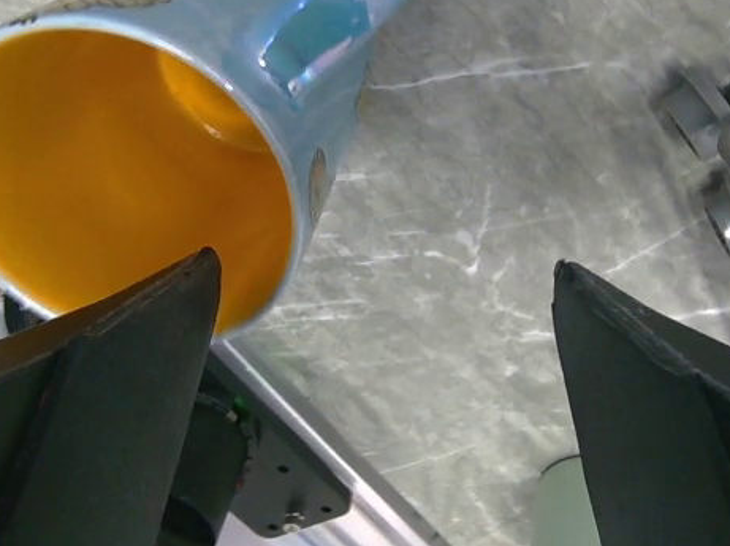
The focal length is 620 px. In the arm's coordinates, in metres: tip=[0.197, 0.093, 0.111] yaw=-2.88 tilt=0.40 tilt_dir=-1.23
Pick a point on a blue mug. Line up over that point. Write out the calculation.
Blue mug: at (160, 114)
Where the gripper would land: (407, 114)
Gap right in the picture ≈ -0.087 m
Gap up in the picture ≈ 0.009 m
Picture right, in the arm's axes = (cos(yaw), sin(yaw)) = (cos(-2.88), sin(-2.88)) = (-0.966, -0.259)
Picture up, in the arm's axes = (-sin(yaw), cos(yaw)) = (0.259, -0.966)
Move = gap right × picture right + gap up × picture up = -0.087 × (-0.966, -0.259) + 0.009 × (0.259, -0.966) = (0.086, 0.014) m
Target = tip + move = (0.197, 0.093) + (0.086, 0.014) = (0.283, 0.107) m
Distance to move = √(0.086² + 0.014²) = 0.087 m
Lined up before the move (within 0.02 m)? 0.087 ≥ 0.02, so no
